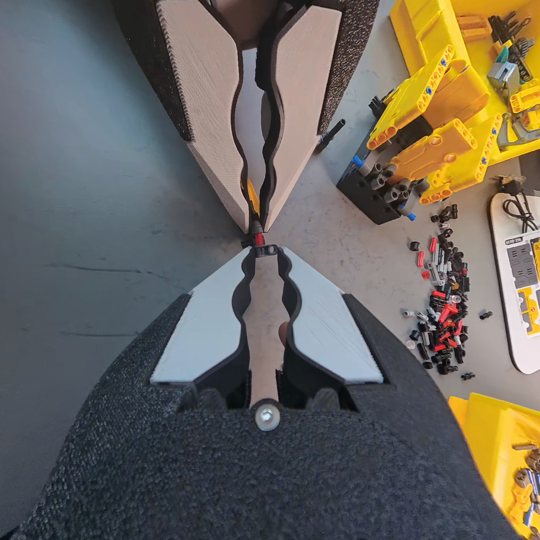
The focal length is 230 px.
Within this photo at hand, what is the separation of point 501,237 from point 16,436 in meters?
0.462

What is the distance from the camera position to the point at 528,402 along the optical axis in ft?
0.910

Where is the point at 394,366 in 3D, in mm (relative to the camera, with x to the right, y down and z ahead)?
(37, 28, 67)

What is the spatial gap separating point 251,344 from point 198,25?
0.160 meters

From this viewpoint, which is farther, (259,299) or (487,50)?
(487,50)

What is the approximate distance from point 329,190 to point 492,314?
0.797 ft

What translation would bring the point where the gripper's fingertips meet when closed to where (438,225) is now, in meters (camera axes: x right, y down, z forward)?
(0.184, -0.034, 0.094)

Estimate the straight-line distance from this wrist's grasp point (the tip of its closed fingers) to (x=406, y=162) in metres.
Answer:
0.120

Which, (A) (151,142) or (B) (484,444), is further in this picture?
(B) (484,444)

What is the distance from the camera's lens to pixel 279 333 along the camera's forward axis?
0.167 metres

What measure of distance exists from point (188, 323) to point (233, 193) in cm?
7.3

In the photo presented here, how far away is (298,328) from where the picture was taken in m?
0.078

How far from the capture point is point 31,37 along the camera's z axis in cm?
12.9

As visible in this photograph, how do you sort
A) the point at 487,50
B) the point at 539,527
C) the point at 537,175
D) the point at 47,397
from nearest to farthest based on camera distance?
the point at 47,397, the point at 539,527, the point at 487,50, the point at 537,175

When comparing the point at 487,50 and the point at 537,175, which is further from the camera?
the point at 537,175

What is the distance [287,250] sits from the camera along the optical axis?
0.127m

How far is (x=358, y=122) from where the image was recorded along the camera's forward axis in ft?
0.714

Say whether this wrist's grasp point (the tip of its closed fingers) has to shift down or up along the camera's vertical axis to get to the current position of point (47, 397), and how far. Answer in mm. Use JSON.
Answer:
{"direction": "down", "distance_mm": 81}

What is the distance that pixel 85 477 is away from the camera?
0.149 ft

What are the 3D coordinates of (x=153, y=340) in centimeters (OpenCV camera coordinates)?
(-3.8, 2.3, 7.4)

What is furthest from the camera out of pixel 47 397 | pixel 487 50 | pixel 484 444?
pixel 487 50

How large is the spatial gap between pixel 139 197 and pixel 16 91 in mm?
79

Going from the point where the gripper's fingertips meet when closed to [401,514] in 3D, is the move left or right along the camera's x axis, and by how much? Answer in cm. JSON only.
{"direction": "right", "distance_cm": 2.3}

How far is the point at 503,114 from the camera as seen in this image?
0.969ft

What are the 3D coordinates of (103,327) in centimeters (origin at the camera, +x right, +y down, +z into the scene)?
(-9.5, 3.3, 12.9)

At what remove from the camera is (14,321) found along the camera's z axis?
116 millimetres

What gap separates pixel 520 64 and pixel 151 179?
50.2 cm
